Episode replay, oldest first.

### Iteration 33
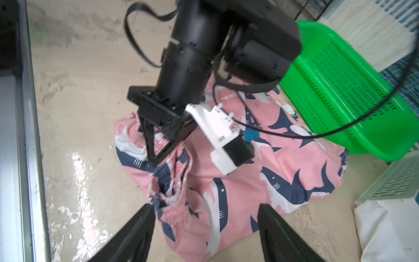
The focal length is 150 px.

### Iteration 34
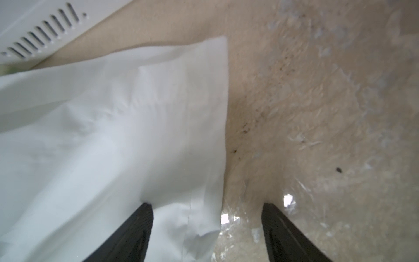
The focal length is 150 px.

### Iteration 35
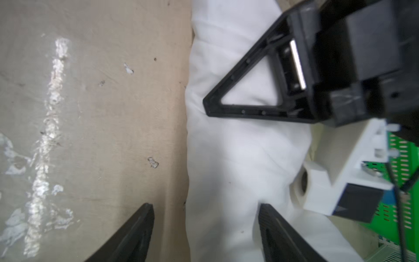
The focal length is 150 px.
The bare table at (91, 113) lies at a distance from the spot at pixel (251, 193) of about 13 cm.
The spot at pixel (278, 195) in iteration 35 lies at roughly 11 cm from the camera.
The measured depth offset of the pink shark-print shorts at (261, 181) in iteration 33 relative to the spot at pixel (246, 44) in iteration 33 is 11 cm.
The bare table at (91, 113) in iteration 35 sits 12 cm from the camera.
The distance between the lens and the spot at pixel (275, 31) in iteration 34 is 9 cm.
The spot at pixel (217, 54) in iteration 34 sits 9 cm from the camera.
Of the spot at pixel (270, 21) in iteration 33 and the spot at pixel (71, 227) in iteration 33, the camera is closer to the spot at pixel (270, 21) in iteration 33.
